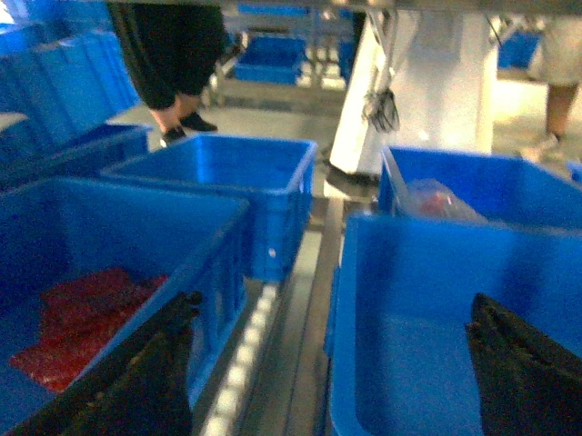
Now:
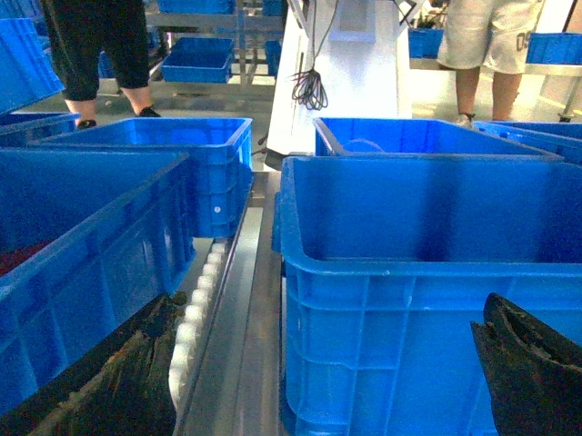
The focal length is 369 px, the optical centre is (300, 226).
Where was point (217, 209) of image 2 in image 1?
[272, 252]
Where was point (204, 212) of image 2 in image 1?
[258, 253]
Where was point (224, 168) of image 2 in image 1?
[282, 213]
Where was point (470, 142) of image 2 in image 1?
[559, 192]
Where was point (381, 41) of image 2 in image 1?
[466, 62]
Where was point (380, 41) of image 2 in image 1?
[465, 62]
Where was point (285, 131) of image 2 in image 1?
[351, 148]
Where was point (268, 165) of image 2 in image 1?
[330, 183]
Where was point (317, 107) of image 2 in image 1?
[387, 129]
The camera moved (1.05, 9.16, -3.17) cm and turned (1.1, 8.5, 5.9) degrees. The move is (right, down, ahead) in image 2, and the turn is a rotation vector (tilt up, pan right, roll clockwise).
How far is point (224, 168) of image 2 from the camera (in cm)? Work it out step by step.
In image 1: (282, 213)
Lens distortion: small
Corrected for the turn = (282, 213) rotated by (-1.1, -8.5, -5.9) degrees = (226, 225)
Shift in y = 225 - 168 = 57 px
Pixels from centre = 225 - 226 = -1 px
Depth = (focal length * move down - pixels from centre * move ahead) / shift = (369 * 9.16 - (-1) * (-3.17)) / 57 = (3380.04 - 3.17) / 57 = 3376.87 / 57 = 59.2 cm
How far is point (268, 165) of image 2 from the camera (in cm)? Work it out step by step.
In image 1: (330, 183)
Lens distortion: small
Corrected for the turn = (330, 183) rotated by (-1.1, -8.5, -5.9) degrees = (271, 190)
Shift in y = 190 - 165 = 25 px
Pixels from centre = 190 - 226 = -36 px
Depth = (focal length * move down - pixels from centre * move ahead) / shift = (369 * 9.16 - (-36) * (-3.17)) / 25 = (3380.04 - 114.12) / 25 = 3265.92 / 25 = 130.6 cm
